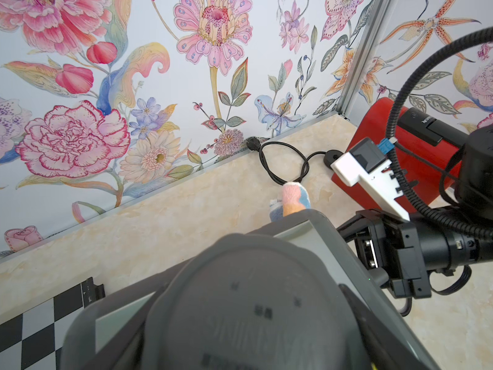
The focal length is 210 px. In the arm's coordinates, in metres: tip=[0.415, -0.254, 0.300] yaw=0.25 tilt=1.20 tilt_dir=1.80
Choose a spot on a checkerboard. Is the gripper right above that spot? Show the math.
Checkerboard: pixel (22, 344)
Spot straight below the gripper: (244, 354)
Offset right in the image ≈ -0.295 m
Offset up in the image ≈ 0.006 m
Image right, in the arm's axes = (cos(yaw), sin(yaw)) = (cos(0.25), sin(0.25)) = (0.969, 0.247)
Image up, in the arm's axes = (-sin(yaw), cos(yaw)) = (-0.247, 0.969)
Move = offset right · image right + offset up · image up = -0.295 · (0.969, 0.247) + 0.006 · (-0.247, 0.969) = (-0.287, -0.067) m
Goal = tip + move = (0.415, -0.254) + (-0.287, -0.067) = (0.128, -0.321) m
Distance to move = √((-0.287)² + (-0.067)²) = 0.295 m
Lined up (within 0.02 m)? 0.295 ≥ 0.02, so no
